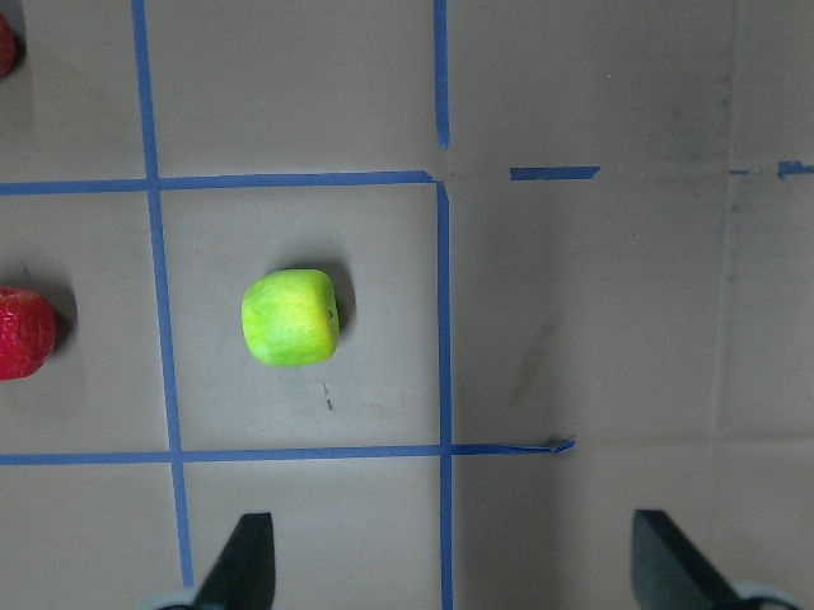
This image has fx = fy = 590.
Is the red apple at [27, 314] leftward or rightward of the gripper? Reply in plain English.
The side of the gripper that the red apple at [27, 314] is on is the left.

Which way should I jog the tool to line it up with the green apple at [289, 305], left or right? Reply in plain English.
Aligning the TCP with the green apple at [289, 305] requires a shift to the left.

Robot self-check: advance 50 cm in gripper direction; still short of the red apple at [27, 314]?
Nope

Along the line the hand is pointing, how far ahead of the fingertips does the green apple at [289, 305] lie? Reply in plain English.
The green apple at [289, 305] lies ahead of the gripper tips, along the gripper axis, by 27.9 cm.

